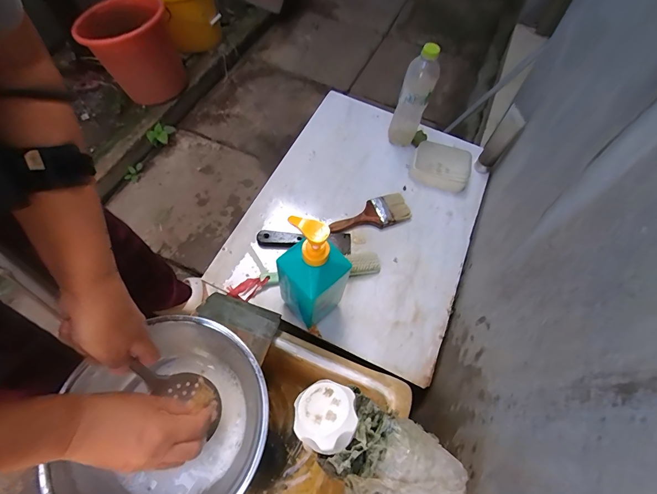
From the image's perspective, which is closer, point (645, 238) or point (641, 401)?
point (641, 401)

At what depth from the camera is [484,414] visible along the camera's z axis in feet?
1.144

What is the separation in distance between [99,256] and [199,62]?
1401mm

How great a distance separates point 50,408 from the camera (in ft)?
1.038

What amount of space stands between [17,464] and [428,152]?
84.5 centimetres

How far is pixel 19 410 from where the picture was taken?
0.301 meters

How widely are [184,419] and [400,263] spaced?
0.459 metres

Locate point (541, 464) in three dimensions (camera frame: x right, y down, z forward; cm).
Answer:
(14.9, 15.2, 23.7)

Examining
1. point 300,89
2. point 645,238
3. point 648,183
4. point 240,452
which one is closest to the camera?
point 645,238

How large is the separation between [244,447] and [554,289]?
41.6 cm

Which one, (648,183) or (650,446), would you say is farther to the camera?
(648,183)

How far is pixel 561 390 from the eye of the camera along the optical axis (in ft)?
0.798

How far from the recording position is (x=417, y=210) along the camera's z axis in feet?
2.452

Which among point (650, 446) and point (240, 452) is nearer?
point (650, 446)

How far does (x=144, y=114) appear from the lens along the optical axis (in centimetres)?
128.3

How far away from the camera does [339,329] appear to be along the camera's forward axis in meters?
0.611

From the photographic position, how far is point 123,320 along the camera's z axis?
0.343m

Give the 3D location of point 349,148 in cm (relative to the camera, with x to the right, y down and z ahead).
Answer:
(5.1, -23.7, 81.0)

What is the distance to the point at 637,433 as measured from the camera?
175 mm

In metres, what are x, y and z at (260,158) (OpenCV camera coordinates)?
(-0.256, -0.331, 1.268)

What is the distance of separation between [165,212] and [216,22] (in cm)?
91.1

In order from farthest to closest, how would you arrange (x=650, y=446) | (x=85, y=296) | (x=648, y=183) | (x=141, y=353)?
(x=141, y=353), (x=85, y=296), (x=648, y=183), (x=650, y=446)

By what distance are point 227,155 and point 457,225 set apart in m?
0.903
